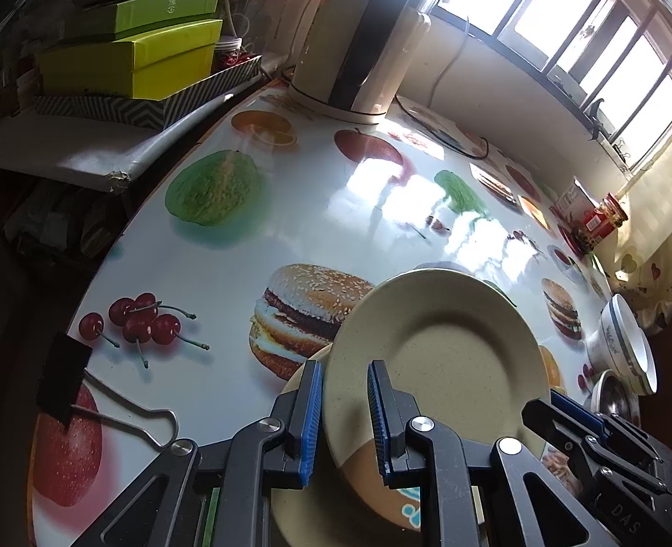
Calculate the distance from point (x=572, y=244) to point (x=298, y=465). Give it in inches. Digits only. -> 23.4
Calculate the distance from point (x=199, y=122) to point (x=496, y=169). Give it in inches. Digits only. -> 18.8
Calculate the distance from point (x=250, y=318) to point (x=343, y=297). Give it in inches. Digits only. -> 2.4
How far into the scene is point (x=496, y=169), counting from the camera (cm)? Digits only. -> 44.2
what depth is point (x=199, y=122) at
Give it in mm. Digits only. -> 280
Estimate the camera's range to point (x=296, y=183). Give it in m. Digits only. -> 0.232
